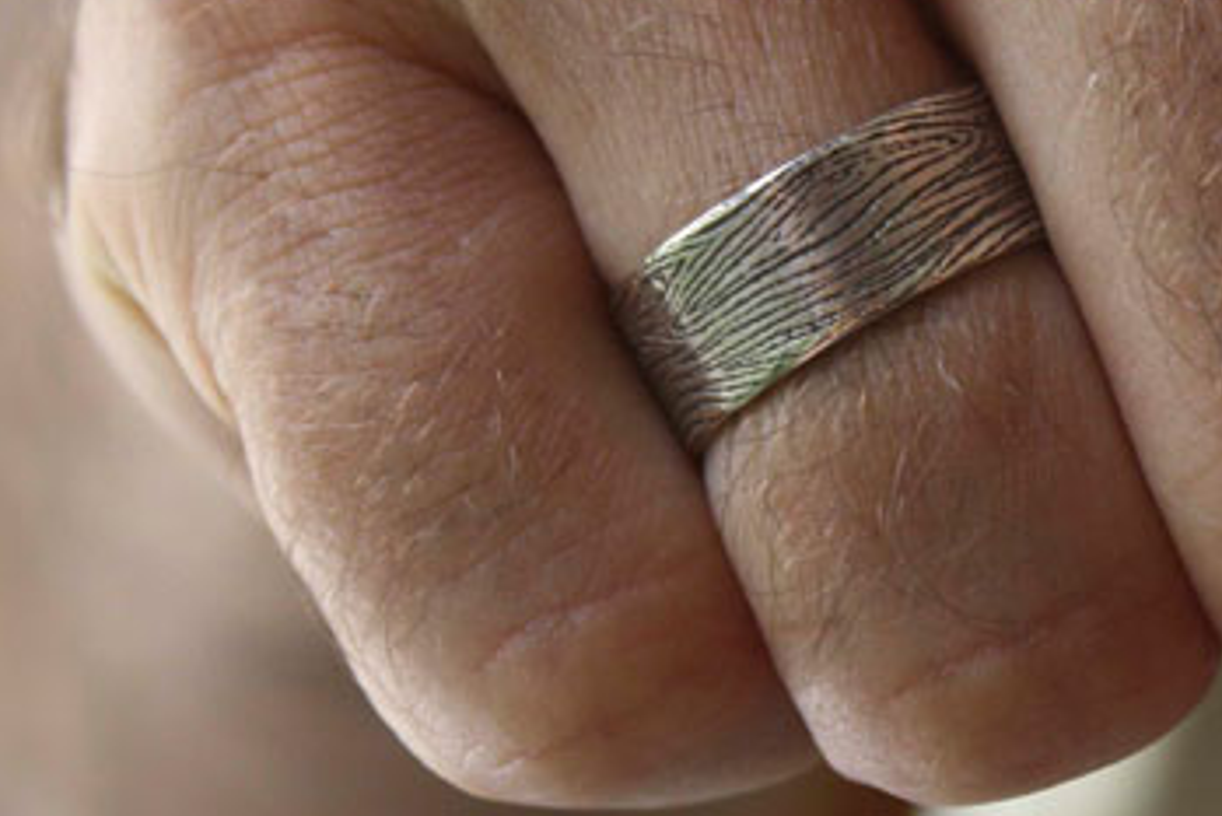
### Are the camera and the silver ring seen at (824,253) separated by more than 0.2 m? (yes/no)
no

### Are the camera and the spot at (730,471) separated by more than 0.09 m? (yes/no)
yes

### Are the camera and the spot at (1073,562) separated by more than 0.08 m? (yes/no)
yes

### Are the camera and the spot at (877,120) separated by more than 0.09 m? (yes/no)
yes

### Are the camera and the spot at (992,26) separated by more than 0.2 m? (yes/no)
no

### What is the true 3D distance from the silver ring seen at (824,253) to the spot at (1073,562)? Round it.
My estimate is 2 cm.

